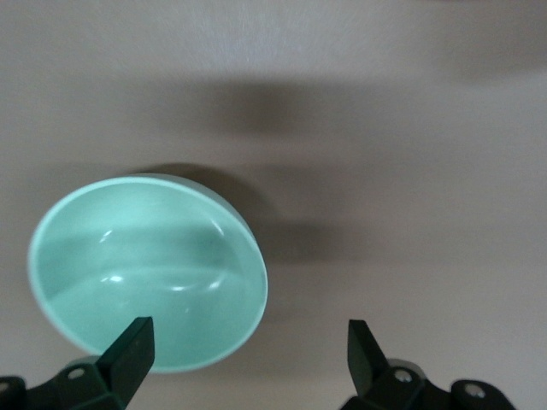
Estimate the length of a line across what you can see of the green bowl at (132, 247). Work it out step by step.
True size ≈ 13.5 cm
Edge pixels: (33, 234), (265, 303)
Size in pixels = √((265 − 33)² + (303 − 234)²) = 242 px
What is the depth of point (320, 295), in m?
0.261
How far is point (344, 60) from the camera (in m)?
0.197
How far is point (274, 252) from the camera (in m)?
0.245
